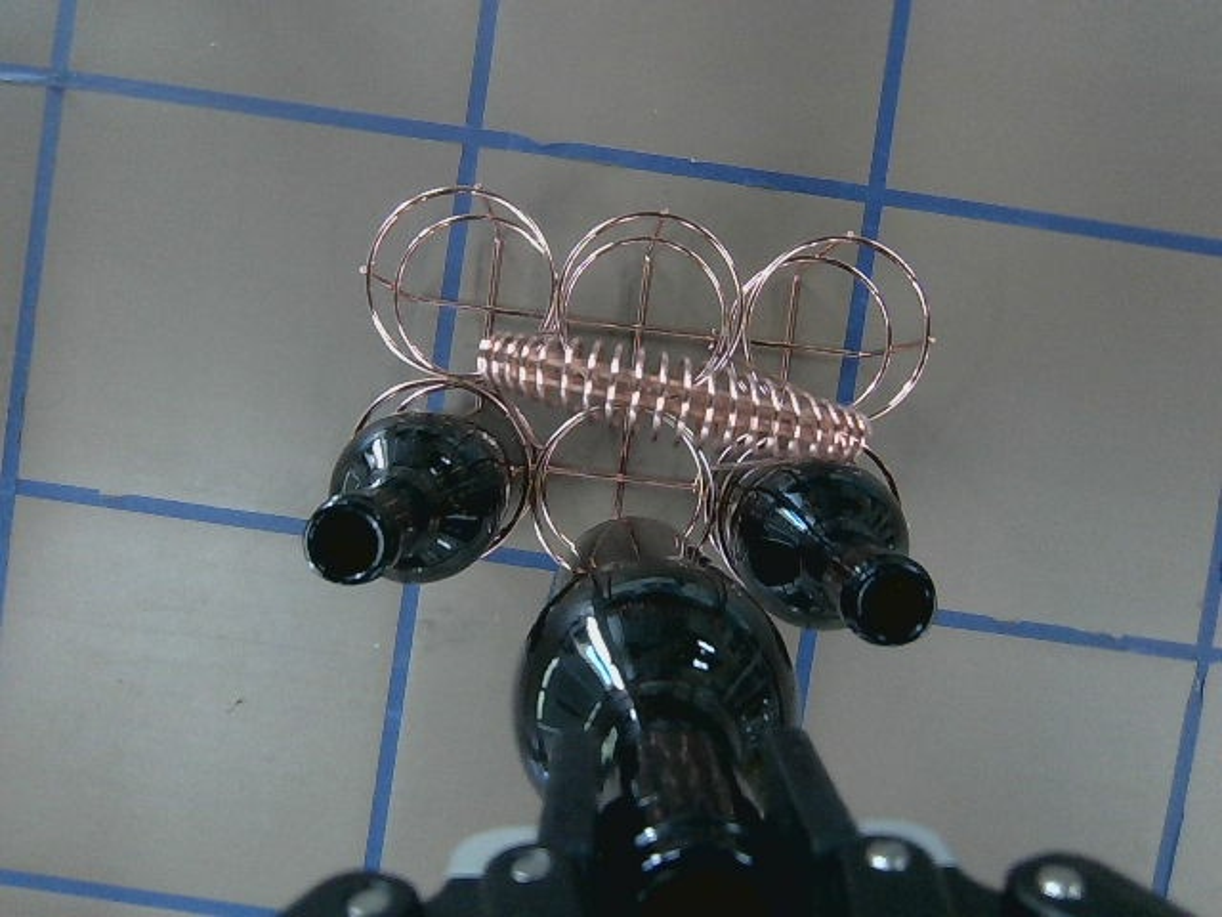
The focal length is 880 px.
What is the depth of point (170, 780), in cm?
53.0
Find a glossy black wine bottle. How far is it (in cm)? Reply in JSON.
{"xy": [413, 511], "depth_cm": 29.4}
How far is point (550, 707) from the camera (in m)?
0.212
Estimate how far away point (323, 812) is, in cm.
53.1
